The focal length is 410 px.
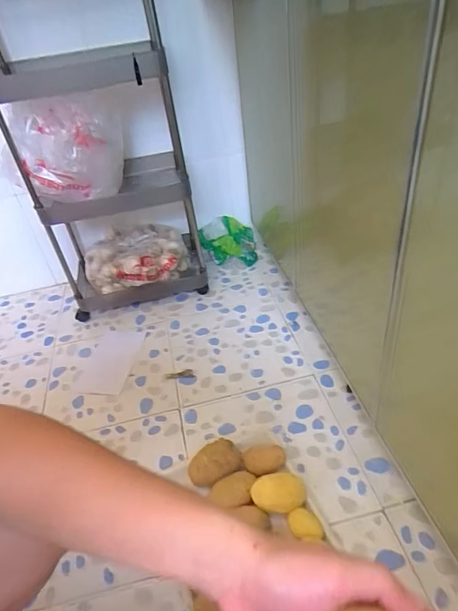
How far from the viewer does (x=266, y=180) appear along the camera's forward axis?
4.471 feet

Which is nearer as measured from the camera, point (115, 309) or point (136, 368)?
point (136, 368)

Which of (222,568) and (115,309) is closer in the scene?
(222,568)

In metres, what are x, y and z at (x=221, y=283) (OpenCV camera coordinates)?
(-0.022, -0.066, 1.239)

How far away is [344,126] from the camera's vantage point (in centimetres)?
116.7

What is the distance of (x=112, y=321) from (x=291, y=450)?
2.013 ft

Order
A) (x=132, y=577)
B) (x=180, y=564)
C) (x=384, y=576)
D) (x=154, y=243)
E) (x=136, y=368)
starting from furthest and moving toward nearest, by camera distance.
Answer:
1. (x=154, y=243)
2. (x=136, y=368)
3. (x=132, y=577)
4. (x=180, y=564)
5. (x=384, y=576)

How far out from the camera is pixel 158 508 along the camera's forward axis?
31.1 centimetres

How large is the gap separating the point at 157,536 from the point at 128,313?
0.893 m

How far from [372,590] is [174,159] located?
3.838 feet

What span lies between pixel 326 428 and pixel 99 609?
474 millimetres

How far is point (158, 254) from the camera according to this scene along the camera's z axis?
3.634ft

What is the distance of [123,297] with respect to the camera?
1.146 m

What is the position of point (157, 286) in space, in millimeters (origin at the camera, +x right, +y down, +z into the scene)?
(-203, -54, 1163)

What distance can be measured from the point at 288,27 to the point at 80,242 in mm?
773

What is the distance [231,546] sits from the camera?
11.55 inches

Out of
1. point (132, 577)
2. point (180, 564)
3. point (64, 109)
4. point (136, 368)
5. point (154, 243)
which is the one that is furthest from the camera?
point (154, 243)

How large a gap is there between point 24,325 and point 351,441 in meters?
0.924

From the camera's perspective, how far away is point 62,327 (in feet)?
3.745

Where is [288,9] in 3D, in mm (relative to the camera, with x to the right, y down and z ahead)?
(103, -511, 690)

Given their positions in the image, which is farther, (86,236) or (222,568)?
(86,236)

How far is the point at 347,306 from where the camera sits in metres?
1.064

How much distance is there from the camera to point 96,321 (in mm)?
1136
